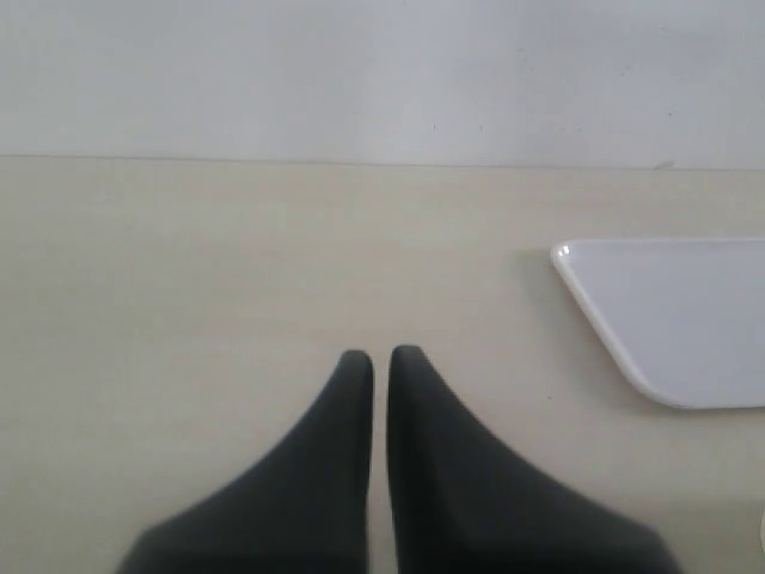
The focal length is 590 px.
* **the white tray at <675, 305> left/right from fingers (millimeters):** 224 to the right
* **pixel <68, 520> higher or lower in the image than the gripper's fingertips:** lower
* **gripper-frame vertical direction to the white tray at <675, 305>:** down
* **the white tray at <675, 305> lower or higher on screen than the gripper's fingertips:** higher
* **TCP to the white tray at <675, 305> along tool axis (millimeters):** 312
